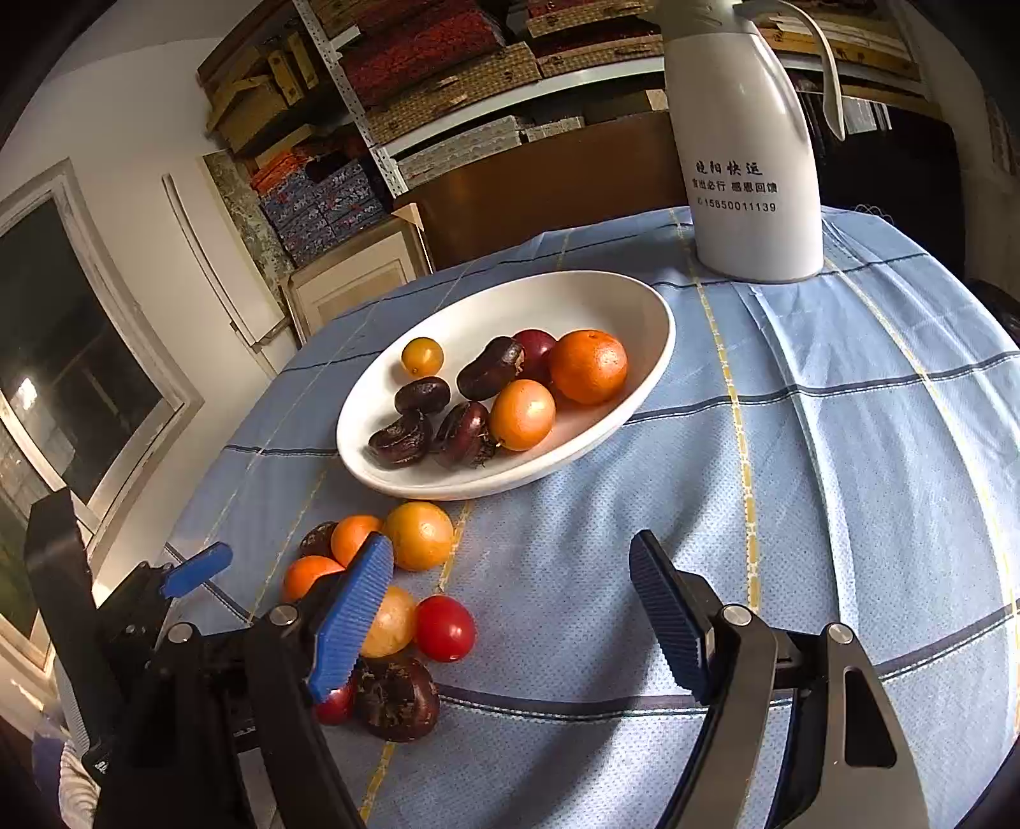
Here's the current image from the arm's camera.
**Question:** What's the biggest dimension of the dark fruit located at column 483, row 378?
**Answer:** I'd put the dark fruit located at column 483, row 378 at 0.045 m.

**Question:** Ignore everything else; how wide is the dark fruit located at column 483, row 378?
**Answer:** My estimate is 0.024 m.

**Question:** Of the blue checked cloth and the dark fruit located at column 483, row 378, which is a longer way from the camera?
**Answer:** Farther: the dark fruit

